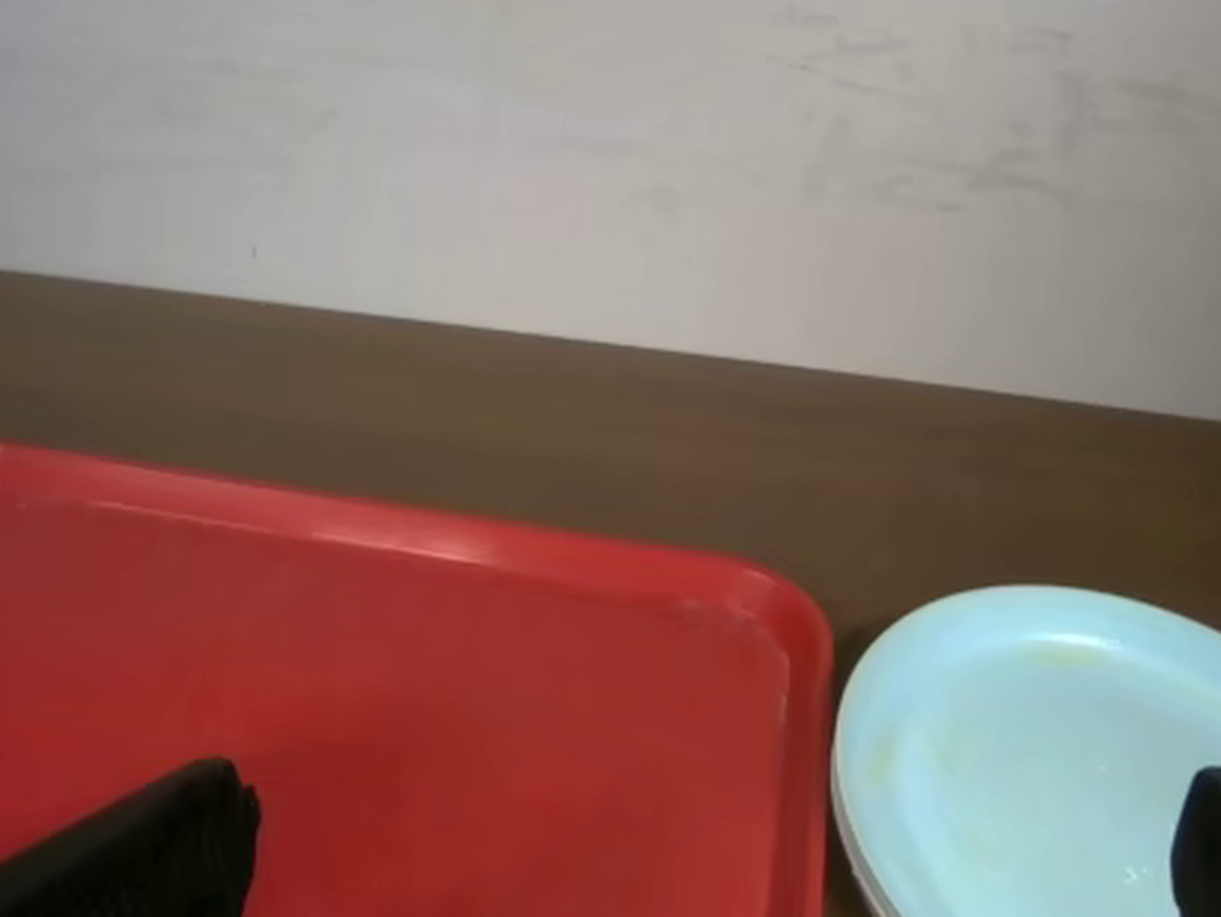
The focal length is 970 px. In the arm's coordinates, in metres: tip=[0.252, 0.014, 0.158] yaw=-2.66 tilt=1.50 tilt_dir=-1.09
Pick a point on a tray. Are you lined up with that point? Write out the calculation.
Tray: at (510, 701)
Where the gripper would land if it went straight down: below the picture
Error right in the picture ≈ -0.057 m
Error up in the picture ≈ 0.188 m
Picture right, in the arm's axes = (cos(yaw), sin(yaw)) = (cos(-2.66), sin(-2.66)) = (-0.886, -0.463)
Picture up, in the arm's axes = (-sin(yaw), cos(yaw)) = (0.463, -0.886)
Move = error right · picture right + error up · picture up = -0.057 · (-0.886, -0.463) + 0.188 · (0.463, -0.886) = (0.138, -0.140) m
New position = tip + move = (0.252, 0.014) + (0.138, -0.140) = (0.390, -0.126) m
Distance to move = √(0.138² + (-0.140)²) = 0.197 m
Lined up (within 0.02 m)? 0.197 ≥ 0.02, so no
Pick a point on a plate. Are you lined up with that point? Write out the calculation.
Plate: at (1046, 701)
Where the gripper would land if it went straight down: below the picture
Error right in the picture ≈ 0.134 m
Error up in the picture ≈ 0.198 m
Picture right, in the arm's axes = (cos(yaw), sin(yaw)) = (cos(-2.66), sin(-2.66)) = (-0.886, -0.463)
Picture up, in the arm's axes = (-sin(yaw), cos(yaw)) = (0.463, -0.886)
Move = error right · picture right + error up · picture up = 0.134 · (-0.886, -0.463) + 0.198 · (0.463, -0.886) = (-0.027, -0.237) m
New position = tip + move = (0.252, 0.014) + (-0.027, -0.237) = (0.225, -0.223) m
Distance to move = √((-0.027)² + (-0.237)²) = 0.239 m
Lined up (within 0.02 m)? 0.239 ≥ 0.02, so no
